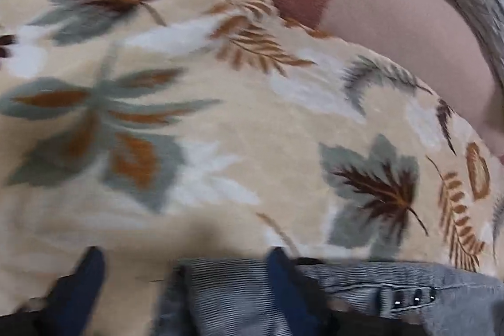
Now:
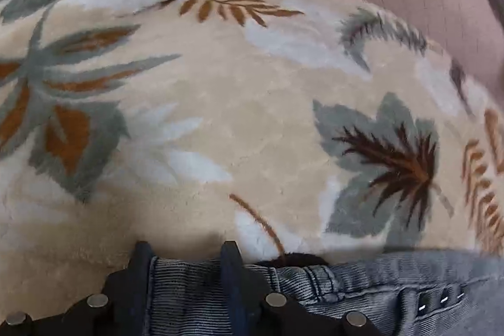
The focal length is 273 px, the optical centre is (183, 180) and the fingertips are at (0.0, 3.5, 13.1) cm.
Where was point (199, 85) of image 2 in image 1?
[236, 127]
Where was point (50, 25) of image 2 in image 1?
[117, 61]
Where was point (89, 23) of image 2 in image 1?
[150, 64]
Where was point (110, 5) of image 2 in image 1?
[167, 50]
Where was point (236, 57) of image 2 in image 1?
[262, 104]
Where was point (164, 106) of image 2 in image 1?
[212, 143]
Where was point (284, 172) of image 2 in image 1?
[297, 198]
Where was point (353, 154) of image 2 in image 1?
[348, 185]
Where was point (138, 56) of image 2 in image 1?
[187, 97]
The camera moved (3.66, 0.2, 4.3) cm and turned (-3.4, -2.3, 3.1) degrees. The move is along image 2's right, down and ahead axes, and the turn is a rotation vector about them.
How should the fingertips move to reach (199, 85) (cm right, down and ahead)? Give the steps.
Match in image 1: (236, 127)
Lens distortion: small
Corrected for the turn = (236, 127) rotated by (3.4, 2.3, -3.1) degrees = (245, 106)
Parallax in x = 245 - 199 = 46 px
Pixels from centre = 245 - 183 = 62 px
Depth = (focal length * move right - pixels from centre * move ahead) / parallax = (273 * 3.66 - 62 * 4.3) / 46 = (999.18 - 266.6) / 46 = 732.58 / 46 = 15.9 cm
Right of the camera: about 1.0 cm
Down from the camera: about -5.8 cm
Offset = (right, down, depth) - fingertips = (1.0, -5.8, 15.9) - (0.0, 3.5, 13.1) = (1.0, -9.3, 2.8) cm
Between the fingers? no
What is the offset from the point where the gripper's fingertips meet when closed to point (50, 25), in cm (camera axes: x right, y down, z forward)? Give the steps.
Match in image 1: (117, 61)
Lens distortion: too large to triangulate
Depth: about 14.2 cm
Right of the camera: about -8.8 cm
Down from the camera: about -10.2 cm
Offset = (right, down, depth) - fingertips = (-8.8, -10.2, 14.2) - (0.0, 3.5, 13.1) = (-8.8, -13.7, 1.1) cm
Between the fingers? no
